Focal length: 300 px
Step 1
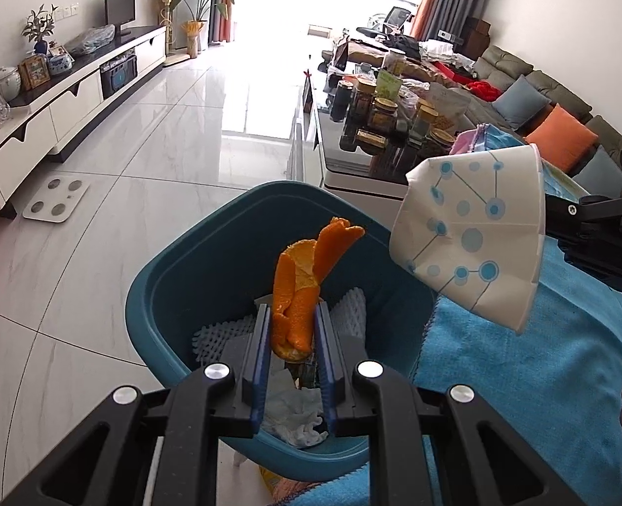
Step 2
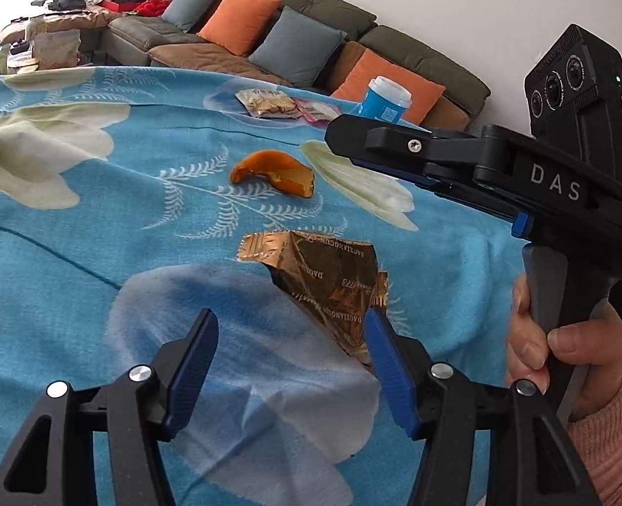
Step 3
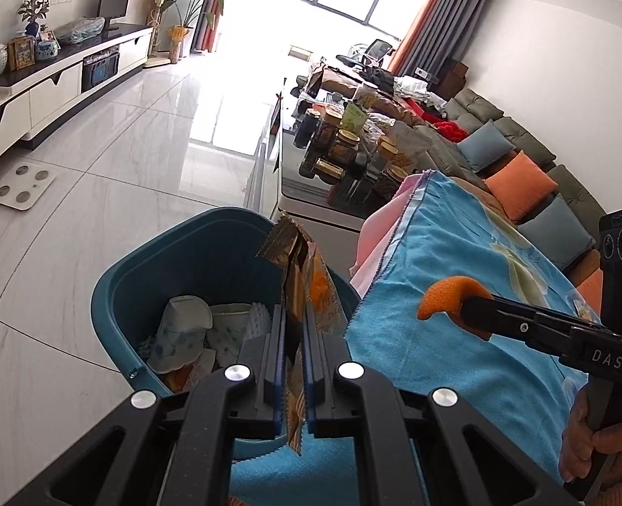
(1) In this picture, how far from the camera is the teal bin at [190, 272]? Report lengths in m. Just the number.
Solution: 0.302
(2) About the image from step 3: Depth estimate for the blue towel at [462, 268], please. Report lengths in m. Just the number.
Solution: 0.303
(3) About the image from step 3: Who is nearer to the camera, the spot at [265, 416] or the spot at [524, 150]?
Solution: spot at [265, 416]
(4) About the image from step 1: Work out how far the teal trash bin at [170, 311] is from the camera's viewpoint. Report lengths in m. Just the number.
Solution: 0.209
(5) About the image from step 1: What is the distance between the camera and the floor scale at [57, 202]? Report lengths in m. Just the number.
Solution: 0.960
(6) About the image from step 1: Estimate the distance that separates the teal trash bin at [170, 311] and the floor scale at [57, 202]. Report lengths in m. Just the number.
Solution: 1.266
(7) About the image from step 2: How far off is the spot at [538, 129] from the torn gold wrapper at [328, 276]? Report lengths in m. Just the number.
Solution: 0.161
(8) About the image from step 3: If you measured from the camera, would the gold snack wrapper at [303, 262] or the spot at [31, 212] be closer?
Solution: gold snack wrapper at [303, 262]
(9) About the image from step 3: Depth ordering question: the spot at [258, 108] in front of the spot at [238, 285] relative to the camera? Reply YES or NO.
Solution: NO
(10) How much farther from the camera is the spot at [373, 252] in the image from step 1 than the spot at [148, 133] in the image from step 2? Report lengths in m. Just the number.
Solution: 0.064
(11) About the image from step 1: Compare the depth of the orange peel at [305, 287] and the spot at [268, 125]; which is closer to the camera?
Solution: orange peel at [305, 287]
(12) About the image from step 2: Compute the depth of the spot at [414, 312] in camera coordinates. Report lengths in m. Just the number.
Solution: 0.202
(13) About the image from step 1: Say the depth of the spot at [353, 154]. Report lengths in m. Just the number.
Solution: 0.864
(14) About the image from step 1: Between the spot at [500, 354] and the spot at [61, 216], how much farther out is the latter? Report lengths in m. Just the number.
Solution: 0.793
